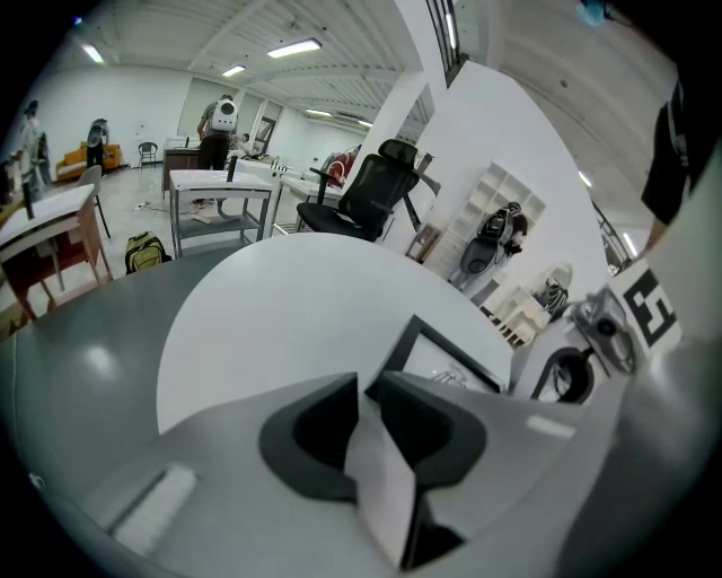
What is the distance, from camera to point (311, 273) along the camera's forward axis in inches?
8.20

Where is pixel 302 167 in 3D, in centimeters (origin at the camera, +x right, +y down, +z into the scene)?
(-234.1, -438.8, 522.7)

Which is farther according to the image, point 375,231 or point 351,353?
point 375,231

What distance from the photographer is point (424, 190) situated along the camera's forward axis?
137.8cm

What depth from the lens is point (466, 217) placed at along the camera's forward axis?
2.17 m

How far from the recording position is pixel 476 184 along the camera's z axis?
1.96 m

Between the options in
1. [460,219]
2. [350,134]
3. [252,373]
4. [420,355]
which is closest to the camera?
[252,373]

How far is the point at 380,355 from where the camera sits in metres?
0.15

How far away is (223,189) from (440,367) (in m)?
1.43

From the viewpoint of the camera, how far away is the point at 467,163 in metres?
1.98

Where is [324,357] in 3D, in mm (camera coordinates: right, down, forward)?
(-34, 56, 129)

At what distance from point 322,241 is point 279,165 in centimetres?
438.4

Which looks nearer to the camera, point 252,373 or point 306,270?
point 252,373

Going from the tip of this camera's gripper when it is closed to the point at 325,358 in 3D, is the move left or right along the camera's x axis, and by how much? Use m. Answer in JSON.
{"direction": "left", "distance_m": 0.041}

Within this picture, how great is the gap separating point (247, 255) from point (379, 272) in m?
0.20

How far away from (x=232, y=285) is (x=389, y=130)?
2452 mm

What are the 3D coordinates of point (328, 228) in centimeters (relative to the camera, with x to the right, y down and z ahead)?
(-24.4, -37.8, 103.9)

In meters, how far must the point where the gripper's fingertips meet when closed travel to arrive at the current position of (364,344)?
0.05

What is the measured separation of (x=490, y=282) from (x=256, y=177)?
2923mm

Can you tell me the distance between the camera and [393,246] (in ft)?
5.48

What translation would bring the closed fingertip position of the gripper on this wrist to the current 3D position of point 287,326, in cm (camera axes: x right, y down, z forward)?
(-7.6, -2.0, 2.6)

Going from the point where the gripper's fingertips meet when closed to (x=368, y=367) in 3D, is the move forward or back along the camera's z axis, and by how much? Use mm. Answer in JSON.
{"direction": "forward", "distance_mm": 27}

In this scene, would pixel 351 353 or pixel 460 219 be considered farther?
pixel 460 219

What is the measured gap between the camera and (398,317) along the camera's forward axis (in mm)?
213

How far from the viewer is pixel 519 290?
2090 millimetres

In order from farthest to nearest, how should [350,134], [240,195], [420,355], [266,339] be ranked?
1. [350,134]
2. [240,195]
3. [420,355]
4. [266,339]

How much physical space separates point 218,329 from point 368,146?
2.40 metres
